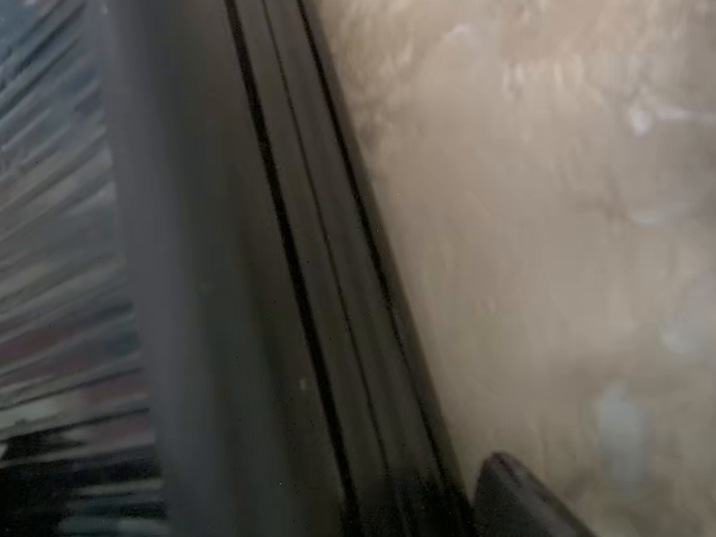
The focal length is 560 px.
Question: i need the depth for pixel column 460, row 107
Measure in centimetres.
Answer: ~12.2 centimetres

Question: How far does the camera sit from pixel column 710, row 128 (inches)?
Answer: ~4.2 inches

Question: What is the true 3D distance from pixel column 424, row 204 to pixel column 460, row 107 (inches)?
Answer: ~0.8 inches

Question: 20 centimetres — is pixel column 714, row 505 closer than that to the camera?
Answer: yes

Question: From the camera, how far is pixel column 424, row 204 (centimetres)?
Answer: ~12.6 centimetres

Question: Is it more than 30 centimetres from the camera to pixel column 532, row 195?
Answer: no

